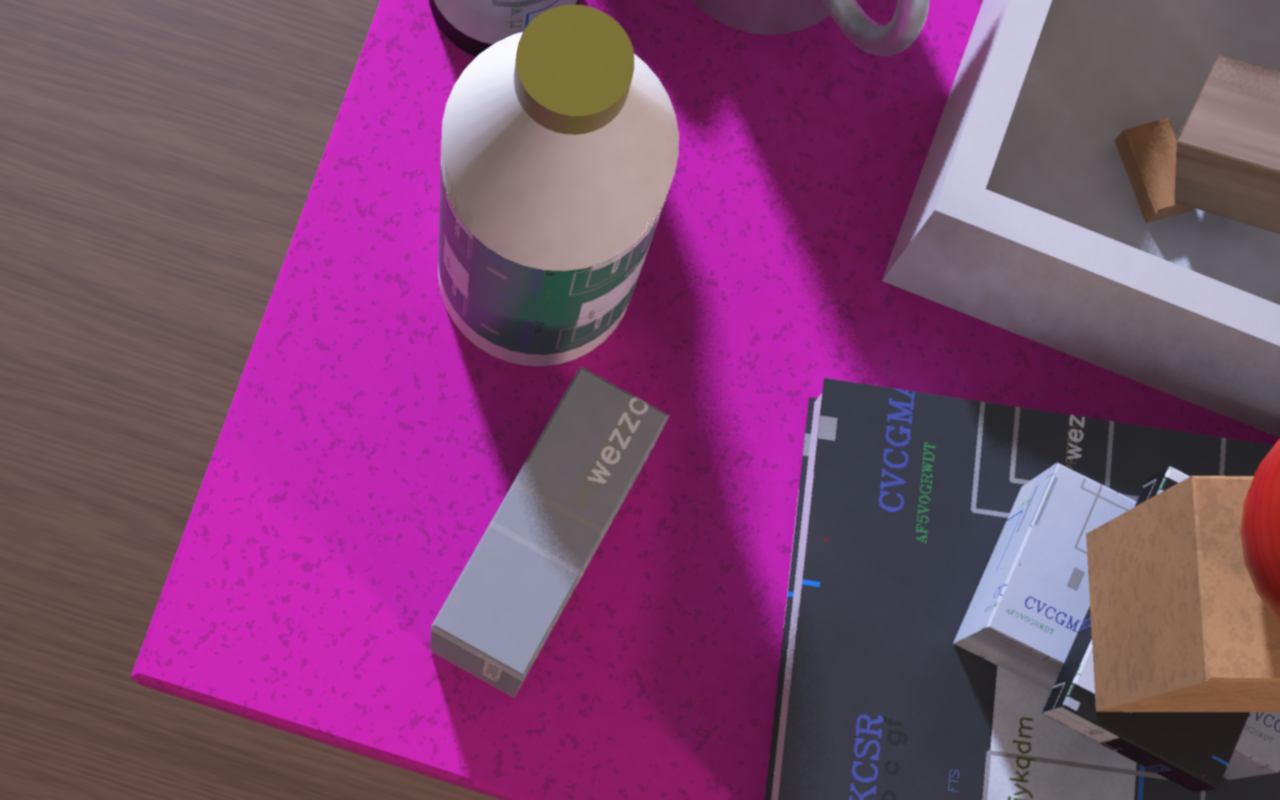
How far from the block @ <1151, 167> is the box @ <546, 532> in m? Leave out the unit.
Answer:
0.256
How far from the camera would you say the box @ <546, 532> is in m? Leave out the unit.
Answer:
0.608
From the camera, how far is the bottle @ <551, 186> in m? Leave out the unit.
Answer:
0.547
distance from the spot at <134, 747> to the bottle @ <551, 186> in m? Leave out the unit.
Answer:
0.825
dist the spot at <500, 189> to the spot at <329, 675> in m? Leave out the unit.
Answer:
0.186
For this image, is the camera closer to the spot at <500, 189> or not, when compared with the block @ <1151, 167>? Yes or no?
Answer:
Yes.
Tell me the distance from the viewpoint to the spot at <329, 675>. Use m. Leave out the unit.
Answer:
0.655
